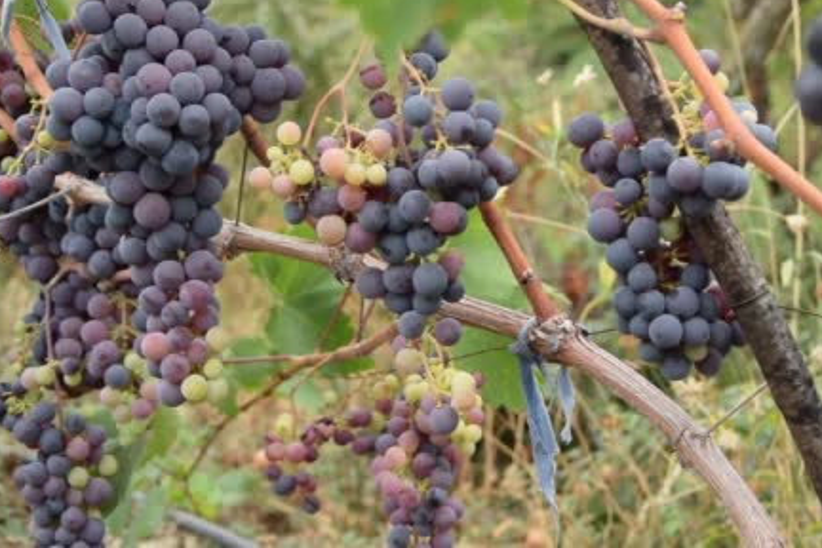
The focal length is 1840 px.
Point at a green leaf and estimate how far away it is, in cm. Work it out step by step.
Pixel: (499, 292)
Edges: (476, 212), (501, 404)
Size in pixels = sqrt((501 - 476)**2 + (404 - 212)**2) = 194 px
Actual size ~ 10.3 cm
Distance from the camera = focal length * actual size / size in pixels = 1840 * 10.3 / 194 = 97.7 cm
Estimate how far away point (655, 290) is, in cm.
78.0
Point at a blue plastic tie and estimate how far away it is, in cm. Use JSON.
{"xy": [40, 14], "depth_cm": 86.7}
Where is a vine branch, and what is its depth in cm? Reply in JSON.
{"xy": [710, 88], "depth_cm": 70.8}
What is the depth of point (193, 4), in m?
0.834
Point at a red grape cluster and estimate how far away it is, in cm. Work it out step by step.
Pixel: (663, 236)
Edges: (682, 377), (704, 54)
Size in pixels = sqrt((704 - 682)**2 + (377 - 54)**2) = 324 px
Actual size ~ 13.7 cm
Distance from the camera = focal length * actual size / size in pixels = 1840 * 13.7 / 324 = 77.8 cm
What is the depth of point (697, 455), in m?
0.824
